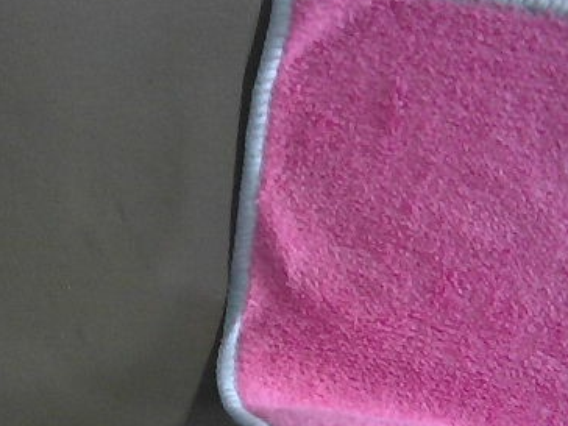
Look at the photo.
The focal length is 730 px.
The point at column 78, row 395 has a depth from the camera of 0.224 metres.
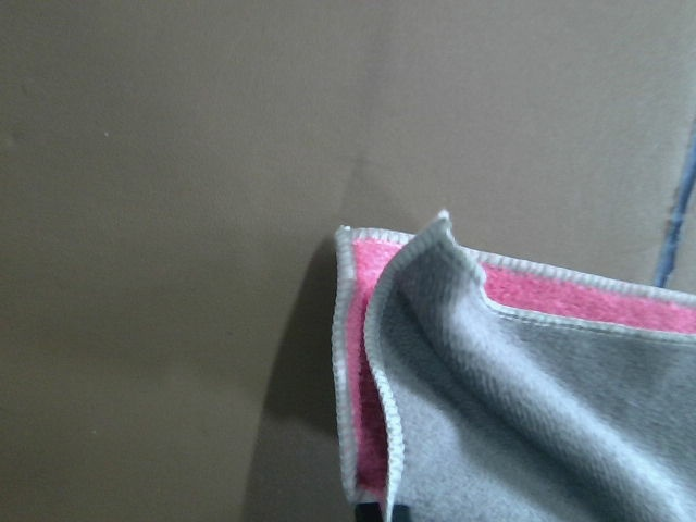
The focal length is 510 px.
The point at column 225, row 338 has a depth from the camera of 0.197 metres.
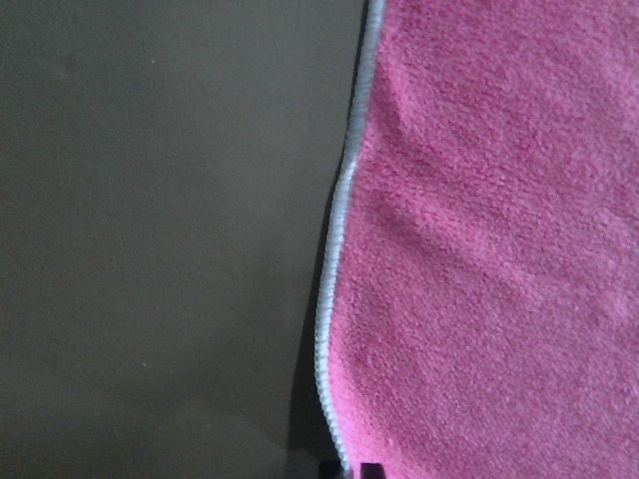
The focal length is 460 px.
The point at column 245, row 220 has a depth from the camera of 0.173 metres.
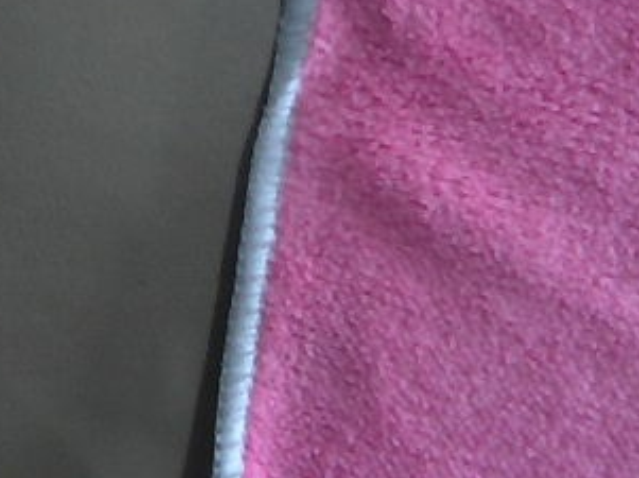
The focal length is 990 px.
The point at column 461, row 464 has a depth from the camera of 0.195 metres.
